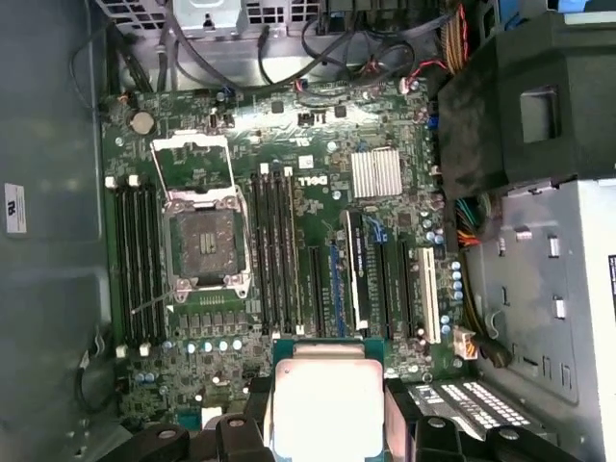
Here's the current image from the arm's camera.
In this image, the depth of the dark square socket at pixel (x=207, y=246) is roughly 34.6 cm.
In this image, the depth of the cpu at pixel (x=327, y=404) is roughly 14.6 cm.
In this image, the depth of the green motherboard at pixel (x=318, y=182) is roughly 35.4 cm.
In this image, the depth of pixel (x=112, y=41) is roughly 36.0 cm.
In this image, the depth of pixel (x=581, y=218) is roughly 21.6 cm.
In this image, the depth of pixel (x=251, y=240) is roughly 34.9 cm.
